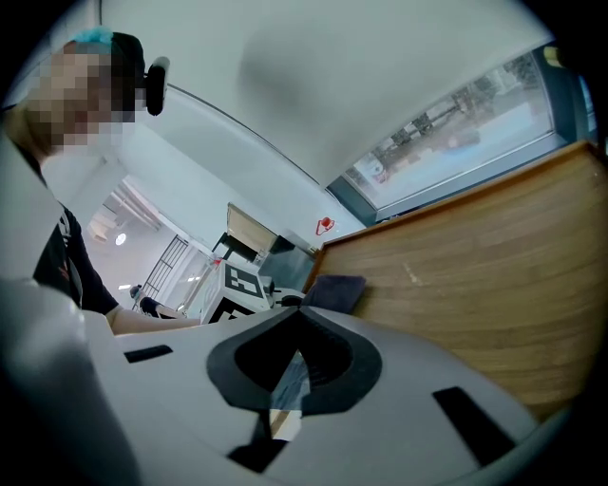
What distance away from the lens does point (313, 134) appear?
0.375 meters

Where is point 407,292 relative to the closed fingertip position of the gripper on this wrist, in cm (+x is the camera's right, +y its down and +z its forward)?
(16.2, 2.9, 6.7)

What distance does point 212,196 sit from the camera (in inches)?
20.09

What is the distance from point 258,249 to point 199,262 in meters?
6.965

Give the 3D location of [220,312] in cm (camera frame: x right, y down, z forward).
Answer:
(-8.8, 8.3, 13.4)

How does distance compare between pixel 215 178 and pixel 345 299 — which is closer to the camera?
pixel 345 299

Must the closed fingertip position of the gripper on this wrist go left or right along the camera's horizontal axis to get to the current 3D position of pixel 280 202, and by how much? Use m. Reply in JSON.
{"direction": "left", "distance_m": 0.062}

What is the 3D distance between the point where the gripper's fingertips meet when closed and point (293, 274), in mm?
335

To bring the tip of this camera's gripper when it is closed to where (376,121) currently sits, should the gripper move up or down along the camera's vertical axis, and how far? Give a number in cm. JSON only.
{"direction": "up", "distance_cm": 33.6}

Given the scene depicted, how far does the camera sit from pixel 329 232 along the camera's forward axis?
478 mm

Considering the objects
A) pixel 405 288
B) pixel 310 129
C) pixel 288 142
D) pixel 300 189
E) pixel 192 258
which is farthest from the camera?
pixel 192 258

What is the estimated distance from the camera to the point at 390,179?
2.334 feet

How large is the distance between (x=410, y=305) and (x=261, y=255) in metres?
0.448

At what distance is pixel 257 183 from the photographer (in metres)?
0.446

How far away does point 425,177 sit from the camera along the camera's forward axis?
0.500 metres

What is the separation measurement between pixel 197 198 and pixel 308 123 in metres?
0.612

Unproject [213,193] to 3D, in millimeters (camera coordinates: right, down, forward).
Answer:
(-331, -165, 479)

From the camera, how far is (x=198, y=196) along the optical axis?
575 millimetres

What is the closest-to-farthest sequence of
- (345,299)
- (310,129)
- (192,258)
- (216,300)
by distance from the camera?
(216,300) → (345,299) → (310,129) → (192,258)

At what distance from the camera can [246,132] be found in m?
0.449

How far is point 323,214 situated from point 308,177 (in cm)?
15.6

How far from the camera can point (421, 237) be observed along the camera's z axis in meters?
0.202

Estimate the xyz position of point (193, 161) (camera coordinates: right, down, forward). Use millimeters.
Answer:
(-343, -239, 360)

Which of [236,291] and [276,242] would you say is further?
[276,242]

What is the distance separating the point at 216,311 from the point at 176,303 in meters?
7.499

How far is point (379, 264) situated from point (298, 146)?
1.402 ft
